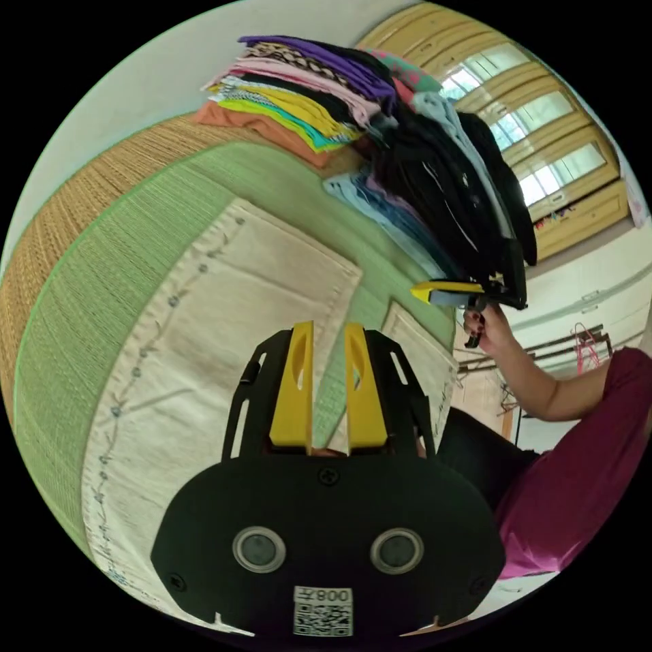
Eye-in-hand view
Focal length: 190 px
[INFO] pixel (277, 233) distance to camera: 39.0 centimeters.
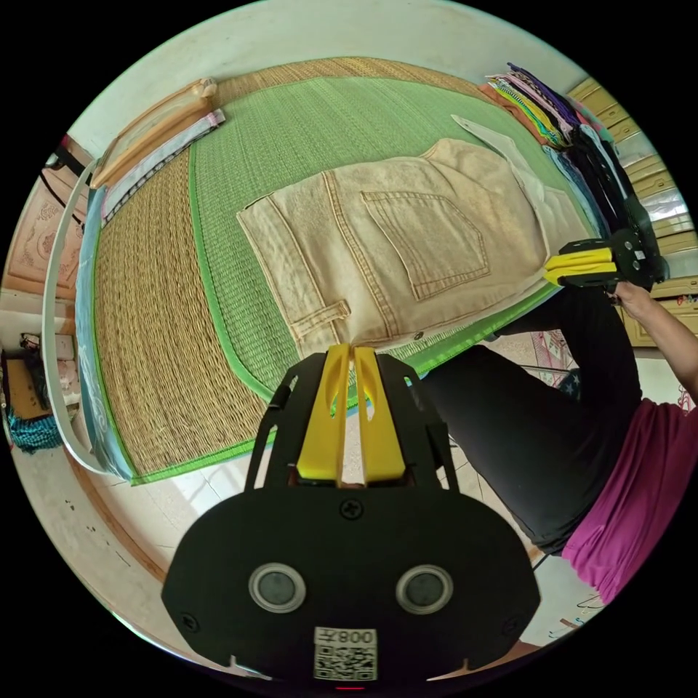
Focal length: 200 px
[INFO] pixel (403, 269) distance to camera: 32.4 centimeters.
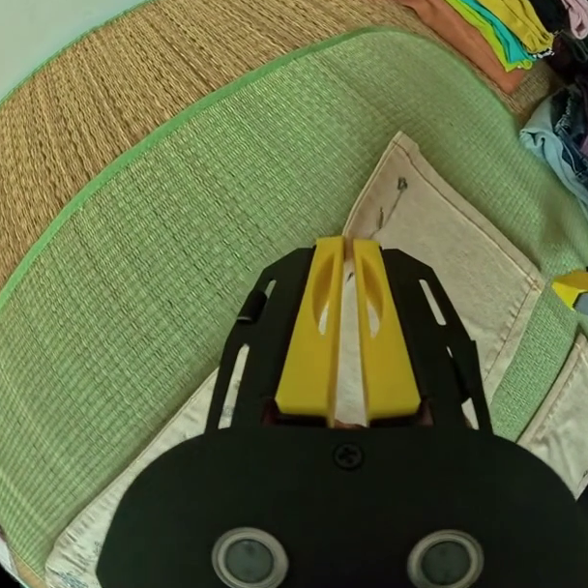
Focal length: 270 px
[INFO] pixel (422, 45) distance to camera: 34.6 centimeters.
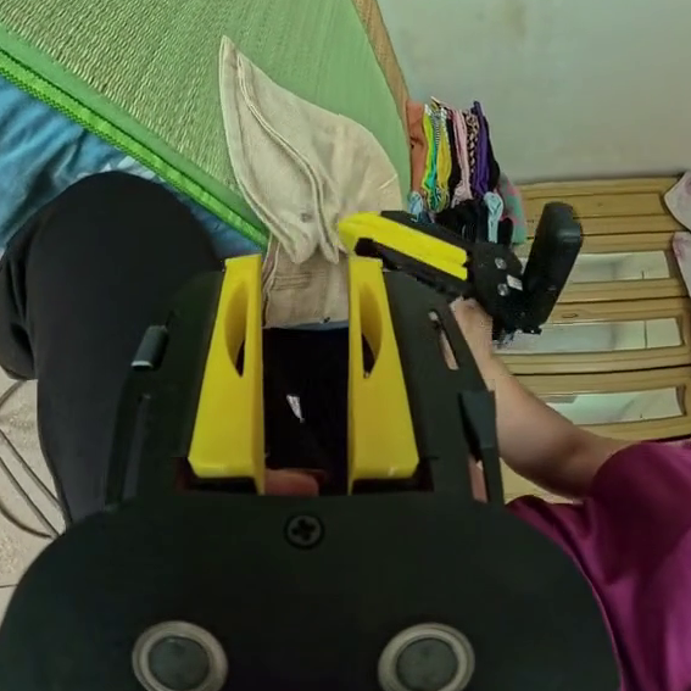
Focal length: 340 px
[INFO] pixel (391, 34) distance to camera: 122.1 centimeters.
